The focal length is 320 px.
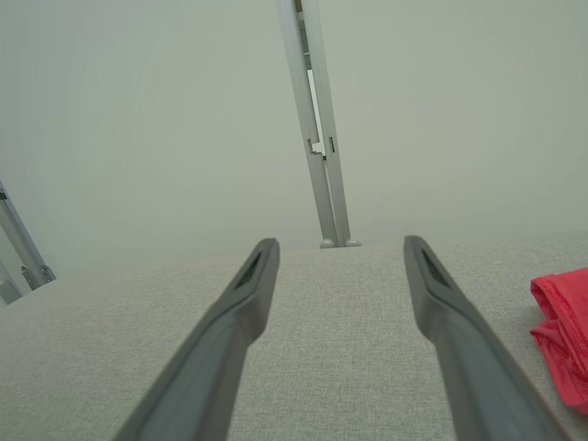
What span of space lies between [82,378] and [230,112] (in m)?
0.604

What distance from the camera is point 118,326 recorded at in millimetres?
413

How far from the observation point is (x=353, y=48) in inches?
25.18

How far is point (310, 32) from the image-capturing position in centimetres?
65.3

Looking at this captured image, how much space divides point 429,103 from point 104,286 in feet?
2.299

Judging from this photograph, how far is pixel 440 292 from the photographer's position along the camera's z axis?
0.079 m

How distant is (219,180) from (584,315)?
2.558 ft

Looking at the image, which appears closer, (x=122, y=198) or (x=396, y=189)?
(x=396, y=189)

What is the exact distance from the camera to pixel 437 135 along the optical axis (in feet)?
2.153

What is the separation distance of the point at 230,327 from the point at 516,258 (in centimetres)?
41.5

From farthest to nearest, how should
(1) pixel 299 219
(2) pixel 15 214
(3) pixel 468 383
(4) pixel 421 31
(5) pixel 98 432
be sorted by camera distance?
(2) pixel 15 214
(1) pixel 299 219
(4) pixel 421 31
(5) pixel 98 432
(3) pixel 468 383

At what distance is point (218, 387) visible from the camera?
0.067 metres

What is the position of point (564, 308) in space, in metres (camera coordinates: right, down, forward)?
(0.205, 0.067, 0.214)

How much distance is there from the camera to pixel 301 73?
695 millimetres

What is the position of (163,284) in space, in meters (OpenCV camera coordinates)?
(-0.196, 0.098, 0.503)

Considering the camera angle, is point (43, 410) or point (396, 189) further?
point (396, 189)

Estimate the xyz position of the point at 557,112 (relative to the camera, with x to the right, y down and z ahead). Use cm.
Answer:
(53.6, -22.2, 57.4)

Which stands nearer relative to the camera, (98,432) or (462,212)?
(98,432)

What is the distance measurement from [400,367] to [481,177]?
1.865ft

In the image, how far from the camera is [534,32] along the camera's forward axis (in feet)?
1.767

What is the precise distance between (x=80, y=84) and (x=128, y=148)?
190mm

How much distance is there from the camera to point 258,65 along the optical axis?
0.710 metres

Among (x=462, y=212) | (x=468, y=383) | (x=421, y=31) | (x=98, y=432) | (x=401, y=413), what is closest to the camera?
(x=468, y=383)
